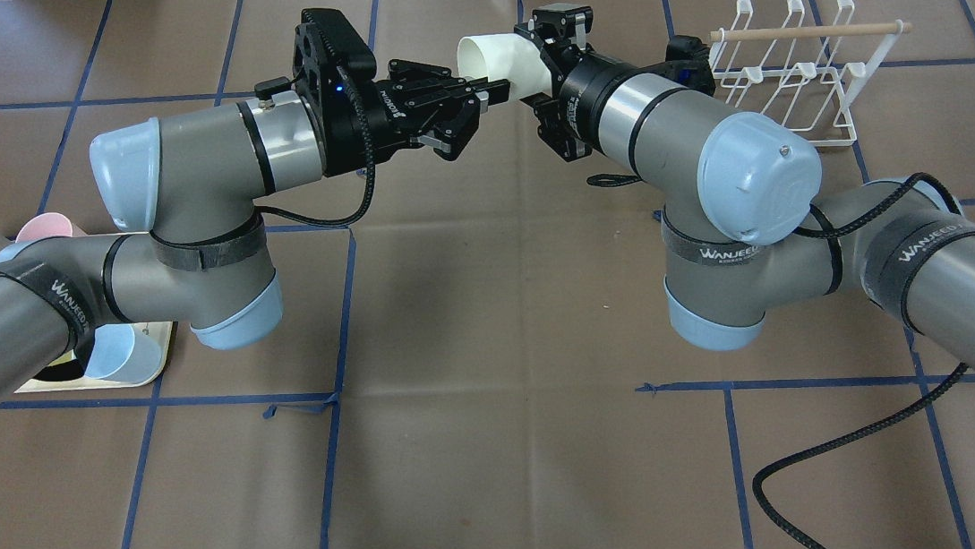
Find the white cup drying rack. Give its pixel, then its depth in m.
(838, 98), 0.926 m
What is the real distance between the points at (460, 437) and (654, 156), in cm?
48.3
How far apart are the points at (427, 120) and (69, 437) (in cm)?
66.4
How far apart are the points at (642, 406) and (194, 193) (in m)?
0.562
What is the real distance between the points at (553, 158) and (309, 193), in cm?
36.4
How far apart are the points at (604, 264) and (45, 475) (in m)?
0.756
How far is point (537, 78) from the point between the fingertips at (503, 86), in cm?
3.3
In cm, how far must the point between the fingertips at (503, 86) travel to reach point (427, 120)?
9.8
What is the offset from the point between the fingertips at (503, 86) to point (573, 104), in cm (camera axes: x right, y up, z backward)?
5.8, -3.2, 7.8
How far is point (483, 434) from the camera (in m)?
0.770
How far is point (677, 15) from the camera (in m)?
1.023
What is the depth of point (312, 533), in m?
0.735
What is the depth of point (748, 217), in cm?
38.2
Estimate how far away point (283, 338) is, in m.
0.830
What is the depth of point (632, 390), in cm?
78.1
